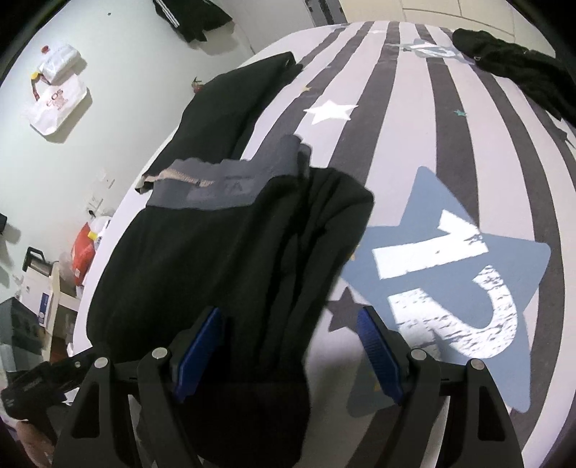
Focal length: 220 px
Answer this for the image: the surface at column 414, row 130 closer to the camera than the surface at column 383, row 360?
A) No
B) Yes
A)
Give the depth of the surface at column 307, row 227 relative to the camera.
A) 9.1 inches
B) 6.0 inches
B)
what depth is the surface at column 429, row 328 at
A) 4.3 inches
B) 6.6 inches
C) 2.8 inches
D) 1.8 inches
A)
How far away does the surface at column 425, row 205 sit from the point where this was shot?
A) 1.6 inches
B) 3.7 inches
C) 5.6 inches
D) 2.4 inches
C)
